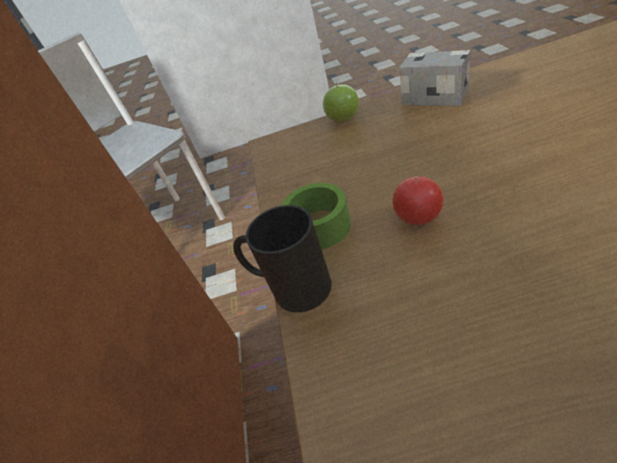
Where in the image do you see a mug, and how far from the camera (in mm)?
[291, 265], 424 mm

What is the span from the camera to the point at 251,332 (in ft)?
4.358

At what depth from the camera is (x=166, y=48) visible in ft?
6.268

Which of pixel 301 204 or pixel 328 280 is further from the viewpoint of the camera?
pixel 301 204

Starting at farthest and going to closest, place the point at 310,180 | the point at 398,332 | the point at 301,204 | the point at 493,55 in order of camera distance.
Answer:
1. the point at 493,55
2. the point at 310,180
3. the point at 301,204
4. the point at 398,332

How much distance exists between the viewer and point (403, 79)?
29.82 inches

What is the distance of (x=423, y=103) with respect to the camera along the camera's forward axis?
30.41 inches

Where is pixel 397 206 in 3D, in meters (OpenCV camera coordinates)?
(0.121, -0.034, 0.521)

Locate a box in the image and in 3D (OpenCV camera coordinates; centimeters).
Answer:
(435, 78), at (24.1, -29.1, 72.5)

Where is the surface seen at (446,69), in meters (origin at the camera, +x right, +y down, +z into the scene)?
(0.255, -0.298, 0.704)

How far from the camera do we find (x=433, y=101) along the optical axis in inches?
29.90

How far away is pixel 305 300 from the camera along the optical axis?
0.468 meters

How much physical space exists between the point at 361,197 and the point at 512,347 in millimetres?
311

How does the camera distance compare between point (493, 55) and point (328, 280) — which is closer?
point (328, 280)

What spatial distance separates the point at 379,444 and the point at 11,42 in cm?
77.6

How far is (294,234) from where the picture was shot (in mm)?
495

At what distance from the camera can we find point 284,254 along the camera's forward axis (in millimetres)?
411

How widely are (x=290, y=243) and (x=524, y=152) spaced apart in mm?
400

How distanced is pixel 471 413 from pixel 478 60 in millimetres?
2531
